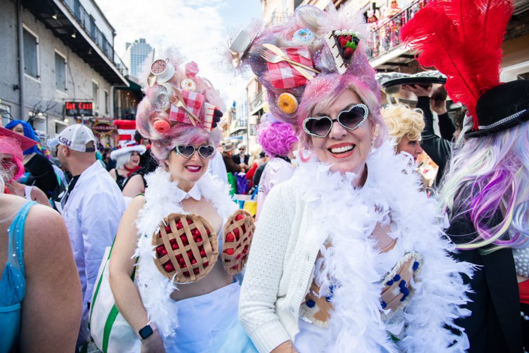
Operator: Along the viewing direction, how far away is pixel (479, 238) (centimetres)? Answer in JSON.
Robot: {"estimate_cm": 95}
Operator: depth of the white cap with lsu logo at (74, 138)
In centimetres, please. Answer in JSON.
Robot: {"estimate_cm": 175}
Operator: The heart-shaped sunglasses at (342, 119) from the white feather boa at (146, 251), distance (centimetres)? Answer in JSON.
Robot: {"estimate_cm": 67}
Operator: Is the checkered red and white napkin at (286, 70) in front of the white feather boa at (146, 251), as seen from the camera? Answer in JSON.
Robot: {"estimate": true}
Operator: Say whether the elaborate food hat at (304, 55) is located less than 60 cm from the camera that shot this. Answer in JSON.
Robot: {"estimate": false}
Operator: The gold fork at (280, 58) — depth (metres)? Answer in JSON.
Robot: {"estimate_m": 1.00}
